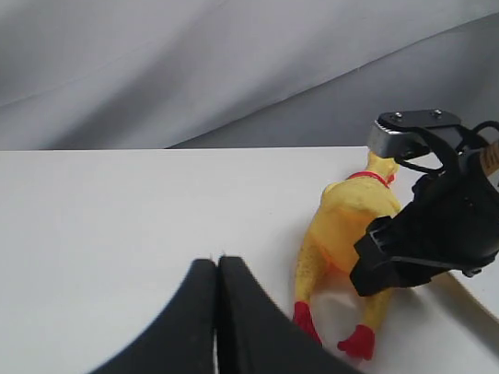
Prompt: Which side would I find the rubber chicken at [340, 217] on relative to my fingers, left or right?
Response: right

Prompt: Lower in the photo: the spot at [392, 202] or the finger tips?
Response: the finger tips

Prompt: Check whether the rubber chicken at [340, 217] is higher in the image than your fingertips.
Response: yes

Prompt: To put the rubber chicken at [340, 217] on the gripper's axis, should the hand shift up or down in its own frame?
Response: down

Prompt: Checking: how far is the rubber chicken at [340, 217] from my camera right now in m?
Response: approx. 0.371 m

